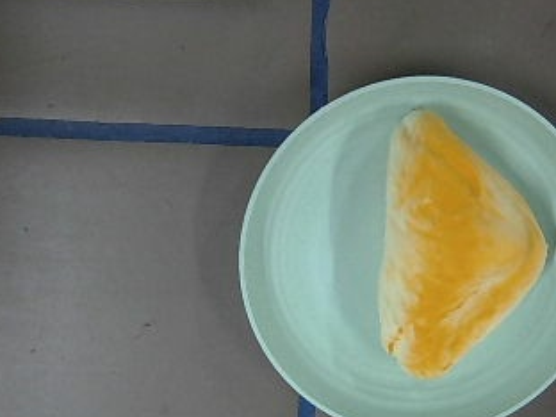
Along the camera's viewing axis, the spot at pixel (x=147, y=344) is 48.0cm out.
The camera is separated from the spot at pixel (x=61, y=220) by 47.3cm.
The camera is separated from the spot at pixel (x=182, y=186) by 46.8cm.
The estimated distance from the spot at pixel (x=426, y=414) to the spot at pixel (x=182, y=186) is 19.0cm.
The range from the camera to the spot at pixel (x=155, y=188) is 46.9cm.
